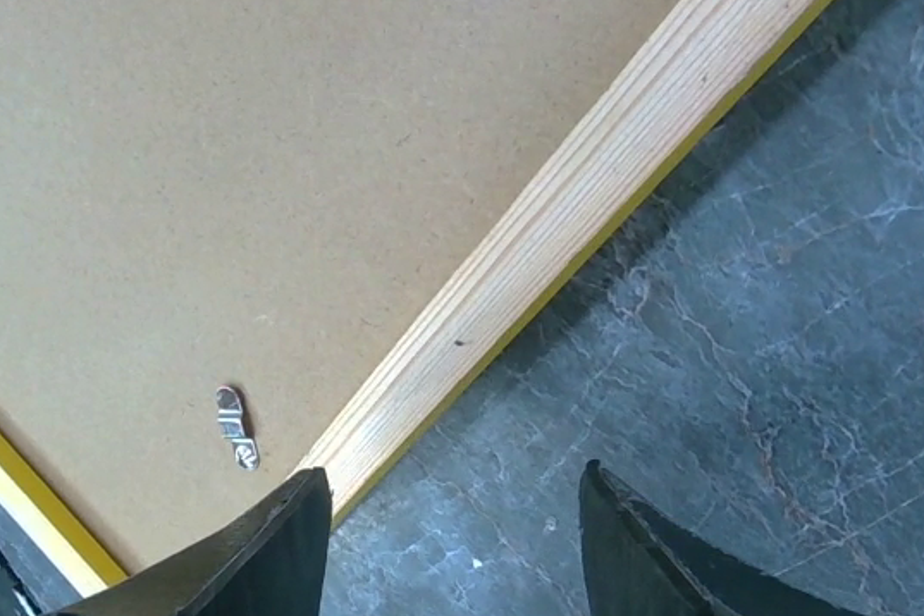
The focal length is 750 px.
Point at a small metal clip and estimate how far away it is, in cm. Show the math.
Position in the image: (229, 398)
Endpoints: (222, 388), (248, 468)
Size in the image = √((248 - 222)² + (468 - 388)²) = 84 px
Real size ≈ 2.3 cm
Distance from the camera = focal length × real size / size in the image = 750 × 2.3 / 84 = 20.5 cm
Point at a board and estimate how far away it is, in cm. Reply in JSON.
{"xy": [157, 195], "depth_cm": 18.5}
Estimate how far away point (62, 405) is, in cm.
22.8
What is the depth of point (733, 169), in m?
0.135
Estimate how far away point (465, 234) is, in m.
0.154
